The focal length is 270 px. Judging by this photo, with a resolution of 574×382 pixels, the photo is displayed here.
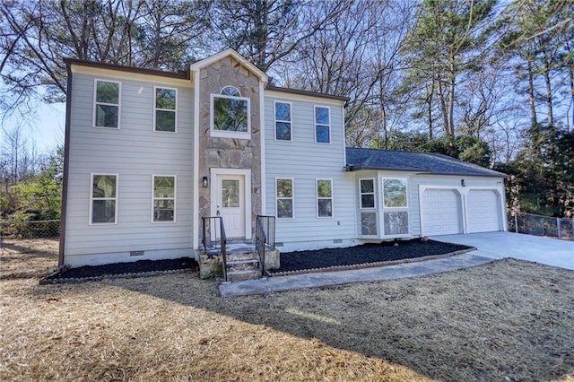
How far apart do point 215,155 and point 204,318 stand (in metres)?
4.91

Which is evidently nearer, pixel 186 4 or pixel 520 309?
pixel 520 309

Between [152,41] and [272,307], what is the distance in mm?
13085

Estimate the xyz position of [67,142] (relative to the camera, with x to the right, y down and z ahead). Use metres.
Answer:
(-5.77, -1.29, 7.21)

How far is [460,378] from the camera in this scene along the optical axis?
9.14 feet

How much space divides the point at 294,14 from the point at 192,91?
24.7ft

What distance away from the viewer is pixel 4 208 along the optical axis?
1416 cm

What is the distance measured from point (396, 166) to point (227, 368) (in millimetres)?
9223

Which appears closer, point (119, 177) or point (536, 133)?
point (119, 177)

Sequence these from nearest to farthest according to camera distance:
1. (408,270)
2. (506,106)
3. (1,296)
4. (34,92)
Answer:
(1,296) < (408,270) < (34,92) < (506,106)

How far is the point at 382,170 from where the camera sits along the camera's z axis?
9.70 meters

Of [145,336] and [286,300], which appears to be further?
[286,300]

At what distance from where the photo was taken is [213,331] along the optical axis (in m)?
3.76

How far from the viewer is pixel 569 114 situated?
1666cm

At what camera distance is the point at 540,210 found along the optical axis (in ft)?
50.1

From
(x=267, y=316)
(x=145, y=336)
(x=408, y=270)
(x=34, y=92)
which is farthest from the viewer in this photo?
(x=34, y=92)

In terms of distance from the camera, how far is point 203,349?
3.30 meters

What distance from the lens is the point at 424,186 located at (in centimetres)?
1153

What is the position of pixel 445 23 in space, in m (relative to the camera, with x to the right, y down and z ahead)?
(8.55, -9.04, 14.83)

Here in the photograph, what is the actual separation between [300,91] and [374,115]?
1234 cm

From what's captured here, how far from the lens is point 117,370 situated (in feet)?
9.37

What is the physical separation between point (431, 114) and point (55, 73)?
77.7 feet

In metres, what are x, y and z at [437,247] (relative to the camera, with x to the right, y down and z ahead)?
(5.21, 1.97, 9.52)
